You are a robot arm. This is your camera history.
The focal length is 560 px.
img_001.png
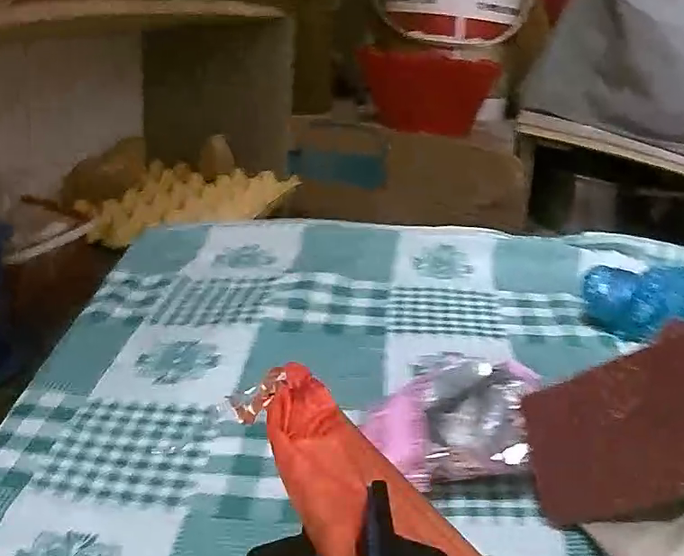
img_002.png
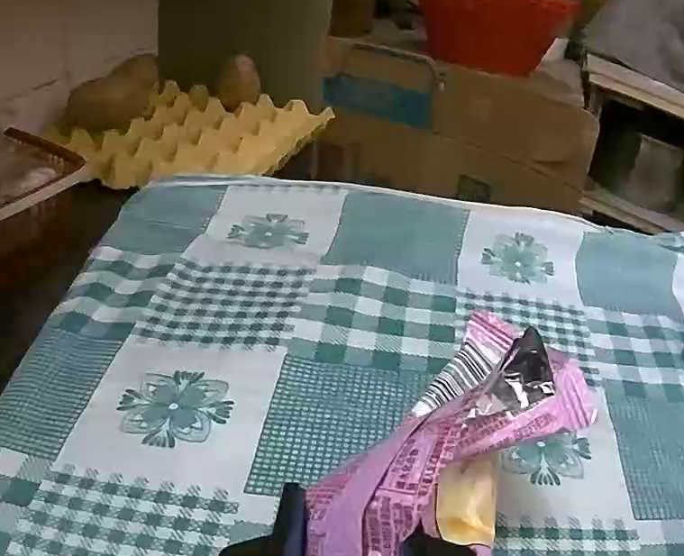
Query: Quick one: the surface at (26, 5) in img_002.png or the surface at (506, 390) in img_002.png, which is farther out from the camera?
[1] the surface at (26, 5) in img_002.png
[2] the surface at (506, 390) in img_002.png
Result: [1]
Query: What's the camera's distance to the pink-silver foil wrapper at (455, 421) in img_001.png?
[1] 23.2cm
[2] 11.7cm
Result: [1]
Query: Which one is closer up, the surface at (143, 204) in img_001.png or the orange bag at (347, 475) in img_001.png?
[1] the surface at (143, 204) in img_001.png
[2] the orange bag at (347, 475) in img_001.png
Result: [2]
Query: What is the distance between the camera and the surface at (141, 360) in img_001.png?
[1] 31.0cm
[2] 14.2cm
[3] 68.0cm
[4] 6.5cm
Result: [1]
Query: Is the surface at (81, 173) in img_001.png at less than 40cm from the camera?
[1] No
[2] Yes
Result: [1]
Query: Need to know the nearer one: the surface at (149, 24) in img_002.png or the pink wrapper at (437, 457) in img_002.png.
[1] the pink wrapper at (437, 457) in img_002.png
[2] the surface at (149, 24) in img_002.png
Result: [1]
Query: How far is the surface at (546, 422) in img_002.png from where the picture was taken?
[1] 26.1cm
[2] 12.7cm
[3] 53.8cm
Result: [2]
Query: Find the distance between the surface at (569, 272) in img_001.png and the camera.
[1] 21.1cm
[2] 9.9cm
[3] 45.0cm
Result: [3]
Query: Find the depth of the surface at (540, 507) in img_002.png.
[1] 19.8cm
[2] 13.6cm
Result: [1]
